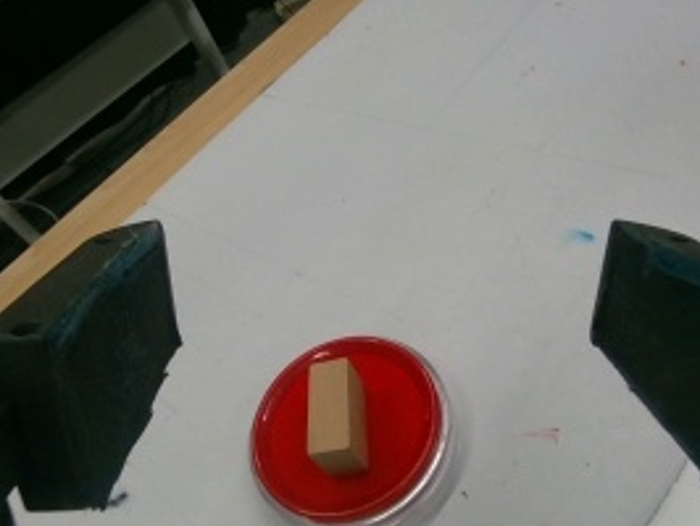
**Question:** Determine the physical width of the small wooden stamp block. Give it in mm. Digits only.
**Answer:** 20

